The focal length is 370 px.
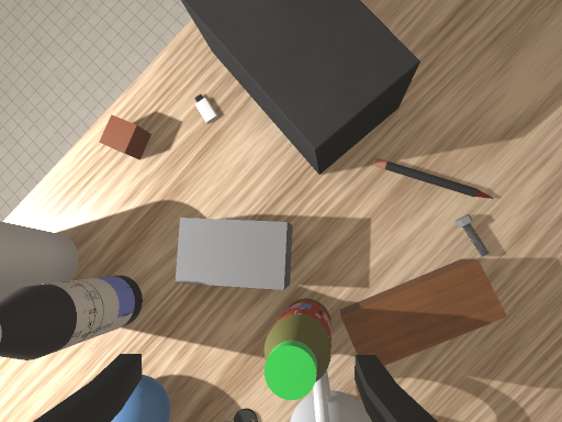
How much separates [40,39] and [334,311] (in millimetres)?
1657

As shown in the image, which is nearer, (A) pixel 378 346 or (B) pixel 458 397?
(A) pixel 378 346

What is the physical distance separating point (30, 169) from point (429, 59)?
1496 mm

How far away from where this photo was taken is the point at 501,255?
13.25 inches

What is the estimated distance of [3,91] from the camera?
1444 mm

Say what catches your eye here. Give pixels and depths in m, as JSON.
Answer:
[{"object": "bolt", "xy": [472, 234], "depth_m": 0.333}, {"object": "block", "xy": [234, 253], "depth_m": 0.324}, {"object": "ball", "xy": [146, 403], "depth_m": 0.315}, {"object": "pen", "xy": [430, 178], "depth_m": 0.344}, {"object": "bottle", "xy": [65, 314], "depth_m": 0.270}, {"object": "box", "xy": [311, 67], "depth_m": 0.281}]

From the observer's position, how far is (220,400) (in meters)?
0.358

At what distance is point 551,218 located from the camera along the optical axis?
1.096ft

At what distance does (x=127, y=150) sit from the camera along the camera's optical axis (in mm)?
367

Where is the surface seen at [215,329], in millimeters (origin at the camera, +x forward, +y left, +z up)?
(365, 64, -116)

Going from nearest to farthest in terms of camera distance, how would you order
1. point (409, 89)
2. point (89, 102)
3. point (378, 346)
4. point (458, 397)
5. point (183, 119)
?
point (378, 346) → point (458, 397) → point (409, 89) → point (183, 119) → point (89, 102)

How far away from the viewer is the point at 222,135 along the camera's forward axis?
0.384 metres

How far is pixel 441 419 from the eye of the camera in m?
0.330

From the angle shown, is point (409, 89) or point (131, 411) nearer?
point (131, 411)

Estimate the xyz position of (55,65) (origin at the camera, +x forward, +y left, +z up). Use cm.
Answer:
(142.5, 86.2, 55.6)

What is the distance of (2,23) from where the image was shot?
1476mm

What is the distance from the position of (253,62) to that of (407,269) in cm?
22.7

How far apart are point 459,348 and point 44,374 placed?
40.9cm
